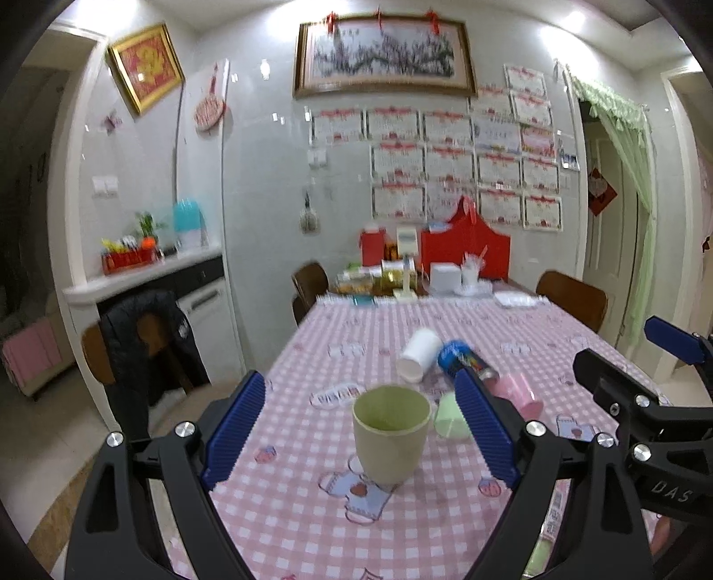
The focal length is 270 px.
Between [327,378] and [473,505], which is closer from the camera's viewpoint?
[473,505]

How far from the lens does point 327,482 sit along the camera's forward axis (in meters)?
0.269

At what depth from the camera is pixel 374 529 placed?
0.206m

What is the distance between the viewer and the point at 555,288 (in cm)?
95.9

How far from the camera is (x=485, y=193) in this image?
1238 millimetres

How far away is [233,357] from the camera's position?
59.75 inches

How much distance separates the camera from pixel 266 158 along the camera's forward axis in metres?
1.276

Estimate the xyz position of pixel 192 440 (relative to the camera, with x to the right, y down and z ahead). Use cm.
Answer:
(-5.1, 4.4, 6.5)

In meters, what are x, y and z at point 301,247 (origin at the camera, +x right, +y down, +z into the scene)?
(-0.298, -0.266, 1.405)

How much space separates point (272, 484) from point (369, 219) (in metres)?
1.249

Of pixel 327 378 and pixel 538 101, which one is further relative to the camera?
pixel 538 101

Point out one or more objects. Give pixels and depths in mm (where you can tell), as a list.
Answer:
- pale green cup [391, 432]
- pink checked tablecloth [290, 491]: 252 mm

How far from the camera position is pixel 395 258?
125.2 centimetres

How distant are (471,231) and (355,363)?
0.863m

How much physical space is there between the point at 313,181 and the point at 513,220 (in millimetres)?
1074

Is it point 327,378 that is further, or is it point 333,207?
point 333,207

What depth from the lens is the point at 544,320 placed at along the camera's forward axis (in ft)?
2.247

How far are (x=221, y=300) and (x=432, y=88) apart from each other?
162.3cm
